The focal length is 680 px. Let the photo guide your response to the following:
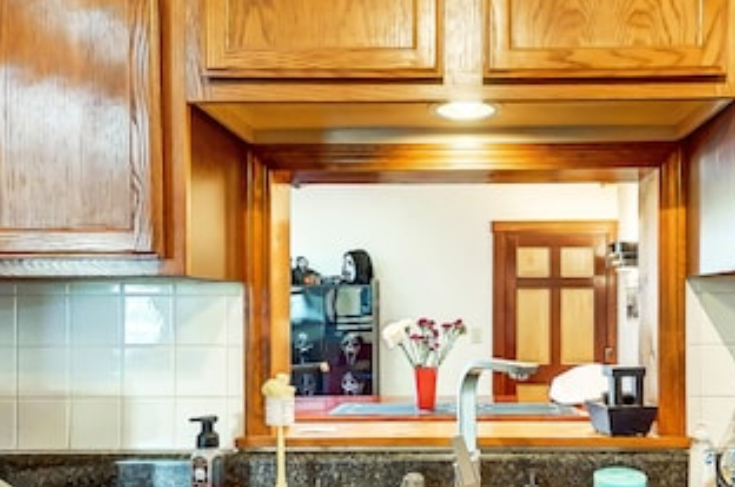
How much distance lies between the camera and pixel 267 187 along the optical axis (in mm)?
1515

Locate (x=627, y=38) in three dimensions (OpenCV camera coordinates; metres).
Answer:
(0.41, -0.31, 1.05)

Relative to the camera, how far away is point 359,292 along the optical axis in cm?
536

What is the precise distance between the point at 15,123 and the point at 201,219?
0.30m

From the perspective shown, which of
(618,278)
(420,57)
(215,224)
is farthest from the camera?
(618,278)

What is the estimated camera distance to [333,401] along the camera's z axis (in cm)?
231

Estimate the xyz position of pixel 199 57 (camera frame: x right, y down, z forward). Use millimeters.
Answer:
(-252, -283, 1159)

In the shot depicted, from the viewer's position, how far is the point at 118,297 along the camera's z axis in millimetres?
1498

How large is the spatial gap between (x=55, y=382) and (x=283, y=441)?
0.50m

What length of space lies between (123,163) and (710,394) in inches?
46.0

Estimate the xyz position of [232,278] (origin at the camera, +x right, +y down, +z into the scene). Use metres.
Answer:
(-0.26, 0.08, 1.42)

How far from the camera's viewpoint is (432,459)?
134 centimetres

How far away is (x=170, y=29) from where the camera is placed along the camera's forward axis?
1174 mm

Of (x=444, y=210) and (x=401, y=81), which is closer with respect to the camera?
(x=401, y=81)

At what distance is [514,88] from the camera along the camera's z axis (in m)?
1.09

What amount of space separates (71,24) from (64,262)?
0.37 m

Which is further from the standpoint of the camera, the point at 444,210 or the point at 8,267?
the point at 444,210

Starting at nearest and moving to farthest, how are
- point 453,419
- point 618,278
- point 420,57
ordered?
point 420,57
point 453,419
point 618,278

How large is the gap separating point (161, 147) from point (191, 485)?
25.0 inches

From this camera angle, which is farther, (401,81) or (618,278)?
(618,278)

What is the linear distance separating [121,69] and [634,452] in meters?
1.14

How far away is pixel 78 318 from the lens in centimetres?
150

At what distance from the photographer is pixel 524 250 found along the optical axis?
529cm
